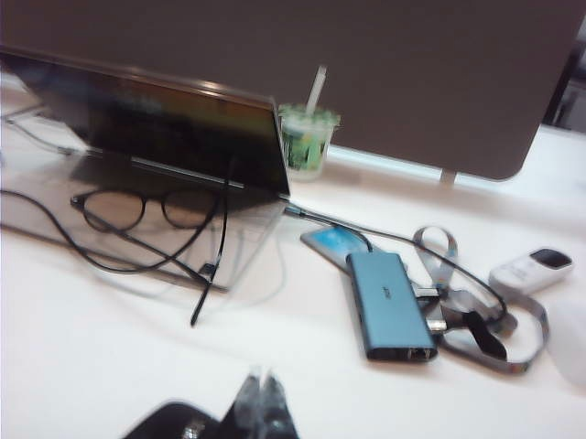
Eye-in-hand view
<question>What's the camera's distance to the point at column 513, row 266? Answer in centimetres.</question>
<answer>44.7</answer>
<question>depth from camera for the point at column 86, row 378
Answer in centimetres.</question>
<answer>27.3</answer>
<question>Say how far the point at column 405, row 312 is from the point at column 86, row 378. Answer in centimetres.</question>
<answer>24.0</answer>
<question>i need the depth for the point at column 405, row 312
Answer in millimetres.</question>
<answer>347</answer>
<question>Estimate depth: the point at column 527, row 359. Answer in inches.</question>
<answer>13.3</answer>
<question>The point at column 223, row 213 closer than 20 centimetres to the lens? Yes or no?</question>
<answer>no</answer>
